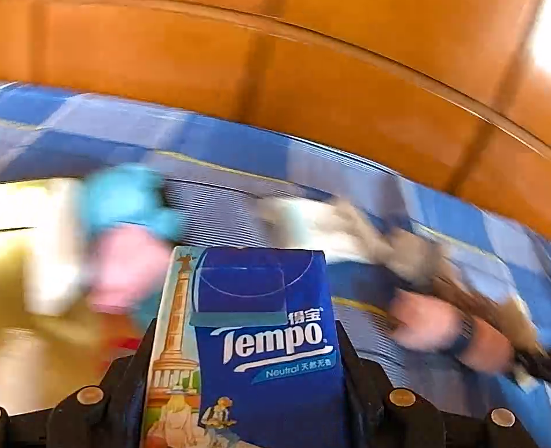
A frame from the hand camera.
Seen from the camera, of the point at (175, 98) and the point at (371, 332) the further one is the point at (175, 98).
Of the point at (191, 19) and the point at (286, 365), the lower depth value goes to the point at (286, 365).
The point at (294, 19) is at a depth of 43.1 centimetres.
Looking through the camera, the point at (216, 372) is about 8.6 centimetres away.
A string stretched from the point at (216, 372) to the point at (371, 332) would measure 23.7 centimetres.
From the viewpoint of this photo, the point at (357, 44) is 44.7 centimetres away.
